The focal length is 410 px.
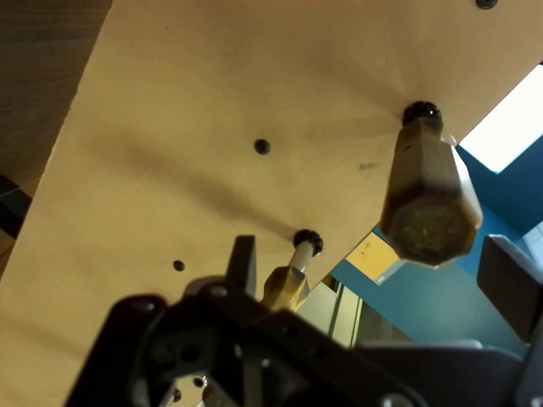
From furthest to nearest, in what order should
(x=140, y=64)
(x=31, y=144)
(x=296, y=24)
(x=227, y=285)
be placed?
(x=31, y=144), (x=140, y=64), (x=296, y=24), (x=227, y=285)

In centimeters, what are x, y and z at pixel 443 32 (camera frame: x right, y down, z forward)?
(12.0, -12.0, 28.6)

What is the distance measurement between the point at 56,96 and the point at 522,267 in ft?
4.765

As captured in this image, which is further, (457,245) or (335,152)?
(335,152)

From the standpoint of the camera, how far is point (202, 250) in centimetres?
41.6

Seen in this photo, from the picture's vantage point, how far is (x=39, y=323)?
1.739ft

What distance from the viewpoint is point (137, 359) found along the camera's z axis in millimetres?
90

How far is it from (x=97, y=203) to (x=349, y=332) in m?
3.378

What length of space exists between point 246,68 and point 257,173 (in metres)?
0.089

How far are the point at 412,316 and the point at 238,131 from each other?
5.527ft

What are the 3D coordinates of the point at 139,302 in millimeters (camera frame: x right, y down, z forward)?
(-33, 25, 107)

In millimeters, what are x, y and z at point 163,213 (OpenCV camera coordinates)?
(-106, 10, 411)

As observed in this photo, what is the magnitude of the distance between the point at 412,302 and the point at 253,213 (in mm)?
1597

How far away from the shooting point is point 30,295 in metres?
0.513

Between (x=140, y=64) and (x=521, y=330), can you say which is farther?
(x=140, y=64)

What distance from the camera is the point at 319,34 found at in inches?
12.18

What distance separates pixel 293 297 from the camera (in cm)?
31.0

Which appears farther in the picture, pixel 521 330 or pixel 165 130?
pixel 165 130

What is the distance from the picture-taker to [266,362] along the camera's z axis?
3.52 inches

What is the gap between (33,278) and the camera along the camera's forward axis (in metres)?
0.498

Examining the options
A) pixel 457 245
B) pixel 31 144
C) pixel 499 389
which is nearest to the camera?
pixel 499 389

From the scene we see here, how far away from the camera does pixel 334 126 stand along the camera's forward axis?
333 millimetres

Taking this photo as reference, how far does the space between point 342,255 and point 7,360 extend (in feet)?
1.641
